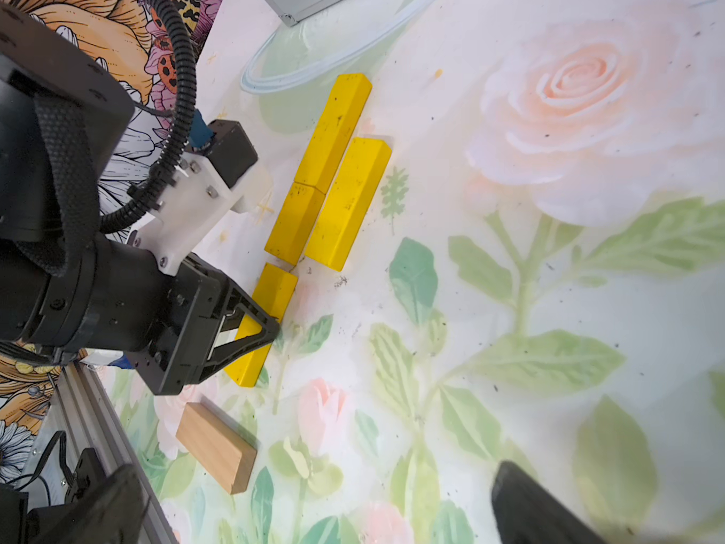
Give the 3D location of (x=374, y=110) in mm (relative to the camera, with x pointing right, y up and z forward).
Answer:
(7, 118, 285)

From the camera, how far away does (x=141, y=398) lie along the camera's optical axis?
371 mm

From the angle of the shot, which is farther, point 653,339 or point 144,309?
point 144,309

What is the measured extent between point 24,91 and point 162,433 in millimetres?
320

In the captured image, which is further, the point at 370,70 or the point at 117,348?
the point at 370,70

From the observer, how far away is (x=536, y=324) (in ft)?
0.613

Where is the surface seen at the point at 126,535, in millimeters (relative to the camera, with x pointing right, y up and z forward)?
(-57, -59, 79)

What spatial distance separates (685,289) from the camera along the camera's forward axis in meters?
0.163

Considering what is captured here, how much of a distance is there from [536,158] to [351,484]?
202 millimetres

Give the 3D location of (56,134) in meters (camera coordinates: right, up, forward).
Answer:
(-0.107, 0.045, 0.112)

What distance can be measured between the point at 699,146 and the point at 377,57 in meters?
0.214

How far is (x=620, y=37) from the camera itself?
203 mm

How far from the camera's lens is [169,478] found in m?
0.308

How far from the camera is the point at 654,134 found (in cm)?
18.3

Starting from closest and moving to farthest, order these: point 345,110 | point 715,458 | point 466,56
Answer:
point 715,458 → point 466,56 → point 345,110

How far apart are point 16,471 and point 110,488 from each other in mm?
733

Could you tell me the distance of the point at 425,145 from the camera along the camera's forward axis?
0.250m

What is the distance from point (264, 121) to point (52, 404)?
548mm

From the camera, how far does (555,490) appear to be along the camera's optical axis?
0.166 metres

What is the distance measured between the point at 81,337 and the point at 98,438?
0.341m

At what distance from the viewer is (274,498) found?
24.2 cm

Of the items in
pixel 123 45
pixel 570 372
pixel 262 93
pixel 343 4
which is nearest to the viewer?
pixel 570 372

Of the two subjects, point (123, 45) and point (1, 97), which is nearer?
point (1, 97)
